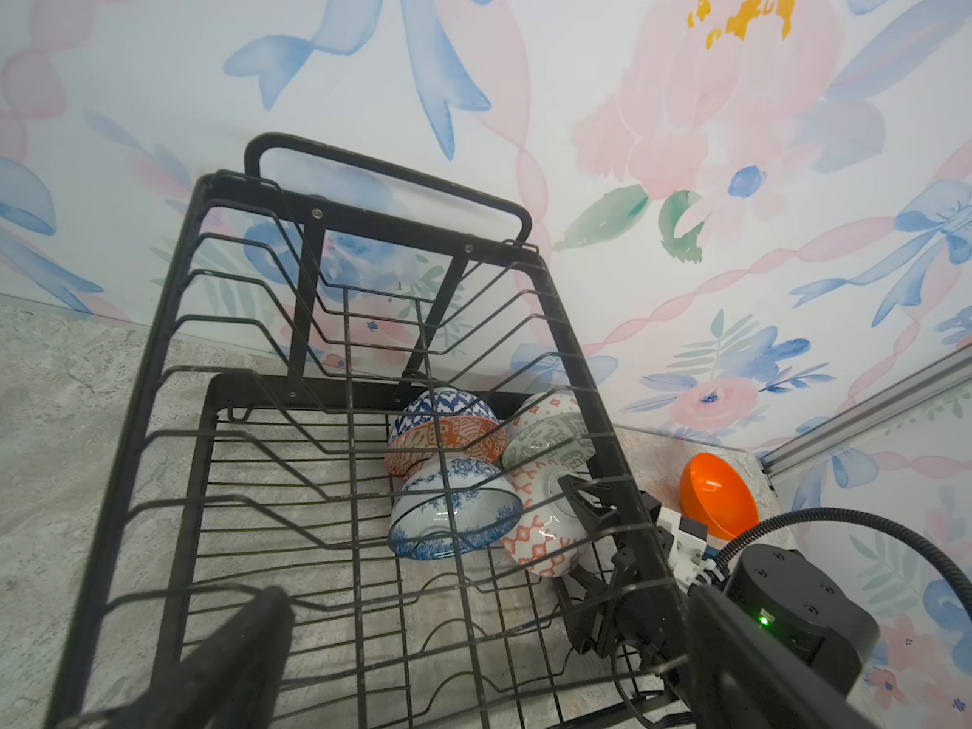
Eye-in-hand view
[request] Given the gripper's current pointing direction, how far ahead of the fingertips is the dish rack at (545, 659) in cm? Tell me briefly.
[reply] 15.6cm or so.
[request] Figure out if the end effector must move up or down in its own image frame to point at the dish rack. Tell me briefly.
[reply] Direction: down.
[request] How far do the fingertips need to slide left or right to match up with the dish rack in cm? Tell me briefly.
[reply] 5.3cm right, approximately.
